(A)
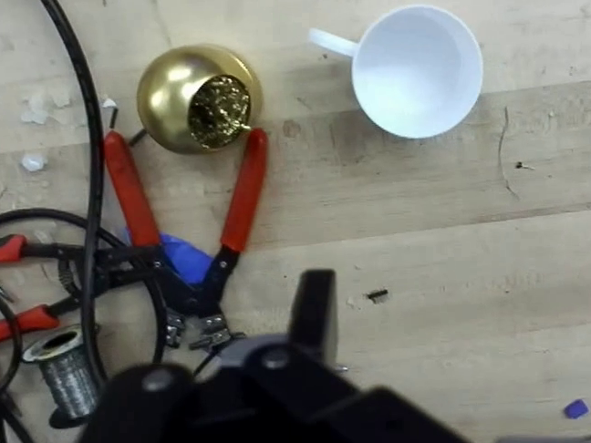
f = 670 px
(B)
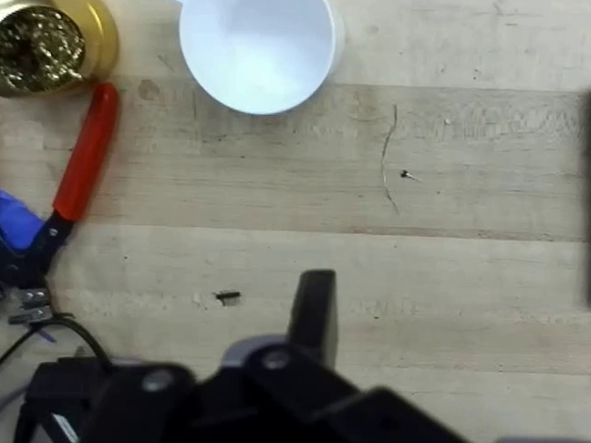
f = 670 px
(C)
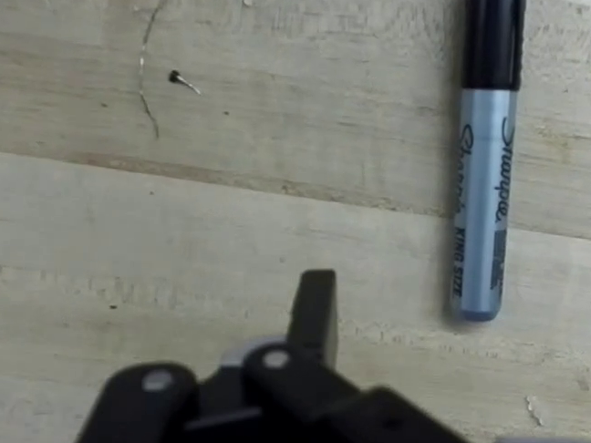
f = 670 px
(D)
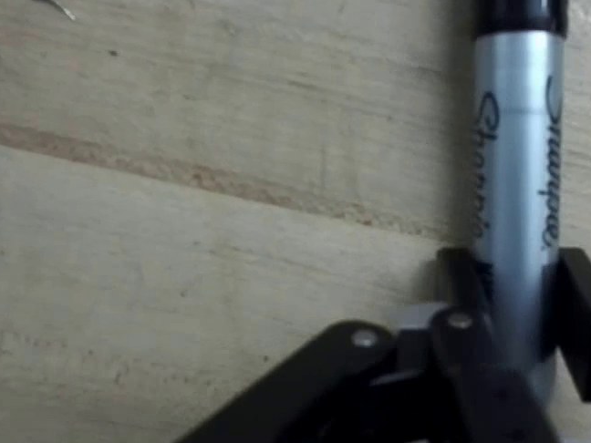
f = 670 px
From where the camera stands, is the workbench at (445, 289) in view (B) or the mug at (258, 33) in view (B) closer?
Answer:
The mug.
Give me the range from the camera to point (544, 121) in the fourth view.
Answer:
15 cm.
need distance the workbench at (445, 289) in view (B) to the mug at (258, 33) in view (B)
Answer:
20 cm.
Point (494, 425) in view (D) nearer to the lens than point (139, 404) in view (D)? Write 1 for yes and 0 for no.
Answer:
1
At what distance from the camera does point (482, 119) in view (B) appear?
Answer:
38 cm.
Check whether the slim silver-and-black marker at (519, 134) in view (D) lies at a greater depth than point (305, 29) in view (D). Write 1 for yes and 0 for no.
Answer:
0
